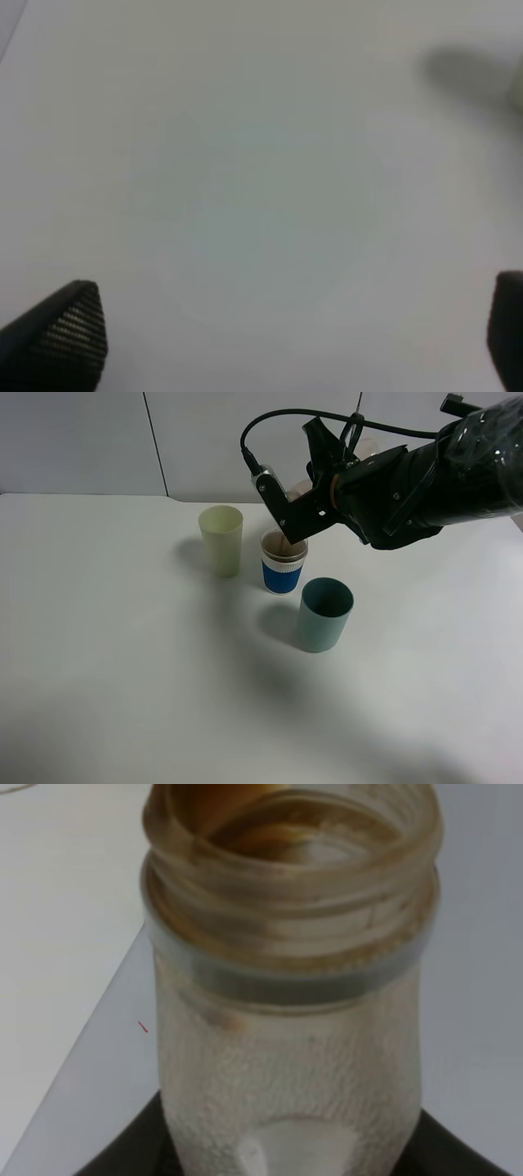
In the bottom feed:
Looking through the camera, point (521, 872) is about 20.3 cm away.
